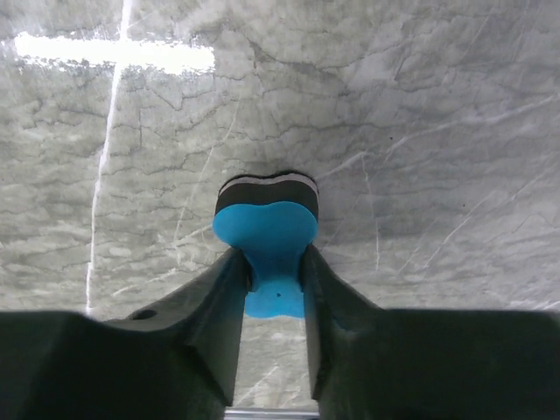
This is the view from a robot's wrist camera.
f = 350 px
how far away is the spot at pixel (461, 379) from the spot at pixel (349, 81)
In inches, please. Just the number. 3.7
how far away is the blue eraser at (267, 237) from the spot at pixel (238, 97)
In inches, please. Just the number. 1.9
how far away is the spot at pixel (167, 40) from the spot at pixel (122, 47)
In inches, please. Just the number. 0.6
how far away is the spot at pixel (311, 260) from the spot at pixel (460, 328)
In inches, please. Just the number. 3.4
